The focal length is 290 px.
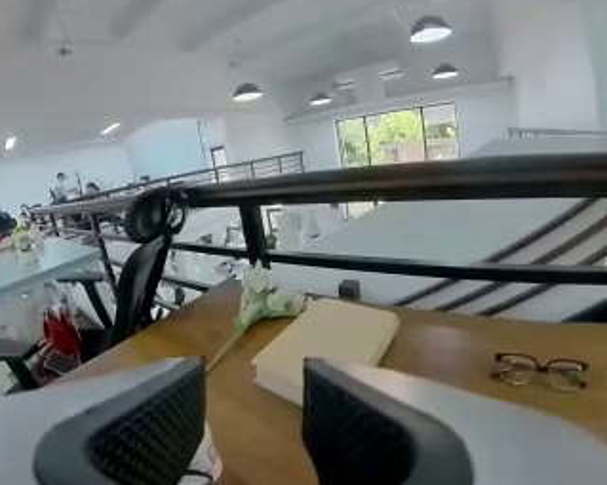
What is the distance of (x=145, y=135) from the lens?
481.5 centimetres

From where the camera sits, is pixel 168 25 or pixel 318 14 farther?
pixel 318 14

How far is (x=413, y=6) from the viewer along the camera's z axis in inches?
159.18

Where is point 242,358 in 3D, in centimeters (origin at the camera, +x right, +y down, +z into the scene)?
(-10.9, 21.9, 51.6)

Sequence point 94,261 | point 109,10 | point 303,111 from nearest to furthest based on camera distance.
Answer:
point 94,261 → point 109,10 → point 303,111

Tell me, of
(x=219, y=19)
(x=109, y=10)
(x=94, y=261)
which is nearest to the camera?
(x=94, y=261)

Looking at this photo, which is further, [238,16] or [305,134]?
[305,134]

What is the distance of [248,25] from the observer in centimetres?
416.2

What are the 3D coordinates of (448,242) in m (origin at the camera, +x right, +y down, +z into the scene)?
(0.979, 0.010, 1.901)

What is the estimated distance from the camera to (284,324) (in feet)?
2.01

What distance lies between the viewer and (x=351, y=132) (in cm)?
609.3

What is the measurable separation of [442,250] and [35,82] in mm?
5964

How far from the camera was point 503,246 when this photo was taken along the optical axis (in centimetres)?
173.2

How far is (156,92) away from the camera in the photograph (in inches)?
173.27

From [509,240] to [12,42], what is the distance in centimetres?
615.7

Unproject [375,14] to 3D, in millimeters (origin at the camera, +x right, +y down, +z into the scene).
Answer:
(1429, -3998, 4261)

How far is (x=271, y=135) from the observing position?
5.97 metres

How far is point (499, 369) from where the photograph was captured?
1.316 ft

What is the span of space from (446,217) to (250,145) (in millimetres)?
4687

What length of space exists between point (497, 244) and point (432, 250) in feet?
1.39

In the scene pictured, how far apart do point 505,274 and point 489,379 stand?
0.850 ft

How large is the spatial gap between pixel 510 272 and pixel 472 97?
6.76 m

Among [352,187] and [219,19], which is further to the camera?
[219,19]
